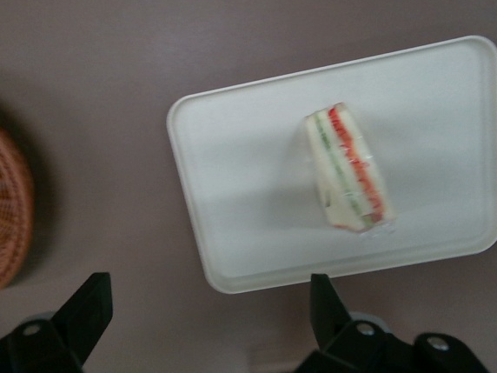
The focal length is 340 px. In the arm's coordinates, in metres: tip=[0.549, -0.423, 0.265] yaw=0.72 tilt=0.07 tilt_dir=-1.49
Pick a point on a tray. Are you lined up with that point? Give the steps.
Tray: pixel (246, 173)
Where the gripper would land: (236, 164)
Gap right in the picture ≈ 0.011 m
Gap up in the picture ≈ -0.011 m
Picture right, in the arm's axes = (cos(yaw), sin(yaw)) = (cos(0.72), sin(0.72)) = (0.752, 0.659)
Picture up, in the arm's axes = (-sin(yaw), cos(yaw)) = (-0.659, 0.752)
Move = gap right · picture right + gap up · picture up = 0.011 · (0.752, 0.659) + (-0.011) · (-0.659, 0.752) = (0.016, -0.001) m
New position = tip + move = (0.549, -0.423) + (0.016, -0.001) = (0.565, -0.424) m
Distance to move = √(0.016² + (-0.001)²) = 0.016 m
Lined up (within 0.02 m)? 0.016 < 0.02, so yes
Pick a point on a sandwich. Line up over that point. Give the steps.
Sandwich: pixel (348, 169)
Where the gripper would land: (236, 164)
Gap right in the picture ≈ 0.119 m
Gap up in the picture ≈ 0.008 m
Picture right, in the arm's axes = (cos(yaw), sin(yaw)) = (cos(0.72), sin(0.72)) = (0.752, 0.659)
Picture up, in the arm's axes = (-sin(yaw), cos(yaw)) = (-0.659, 0.752)
Move = gap right · picture right + gap up · picture up = 0.119 · (0.752, 0.659) + 0.008 · (-0.659, 0.752) = (0.084, 0.084) m
New position = tip + move = (0.549, -0.423) + (0.084, 0.084) = (0.633, -0.339) m
Distance to move = √(0.084² + 0.084²) = 0.119 m
Lined up before the move (within 0.02 m)? 0.119 ≥ 0.02, so no
